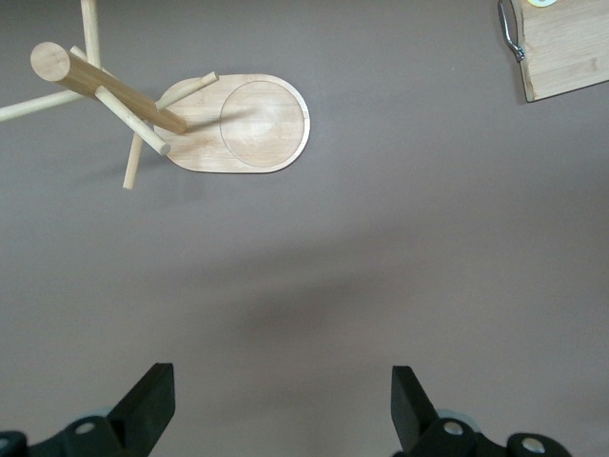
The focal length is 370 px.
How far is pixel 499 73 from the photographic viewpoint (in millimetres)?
537

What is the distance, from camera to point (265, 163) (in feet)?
1.745

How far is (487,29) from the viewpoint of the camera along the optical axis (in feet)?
1.726

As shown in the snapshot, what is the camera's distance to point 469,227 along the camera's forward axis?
570 mm

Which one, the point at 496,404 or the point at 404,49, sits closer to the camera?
the point at 404,49

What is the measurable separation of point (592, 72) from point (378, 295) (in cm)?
44.7

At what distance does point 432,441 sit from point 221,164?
0.483 m

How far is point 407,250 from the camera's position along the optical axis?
22.43 inches

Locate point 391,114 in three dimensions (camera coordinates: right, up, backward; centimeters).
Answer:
(12.3, 17.2, -53.7)

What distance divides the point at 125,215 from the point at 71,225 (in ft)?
0.258

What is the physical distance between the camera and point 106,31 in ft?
1.635

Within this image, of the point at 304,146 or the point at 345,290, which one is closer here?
the point at 304,146

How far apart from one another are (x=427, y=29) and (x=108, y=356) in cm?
68.0

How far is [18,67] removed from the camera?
1.630 ft

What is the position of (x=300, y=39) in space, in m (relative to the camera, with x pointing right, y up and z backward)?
(-0.010, 0.271, -0.514)

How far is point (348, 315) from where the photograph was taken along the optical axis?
58.0 cm

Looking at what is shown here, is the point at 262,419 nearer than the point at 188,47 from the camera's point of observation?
No

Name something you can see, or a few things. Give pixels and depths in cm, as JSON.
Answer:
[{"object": "rack", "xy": [243, 129], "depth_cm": 52.1}]
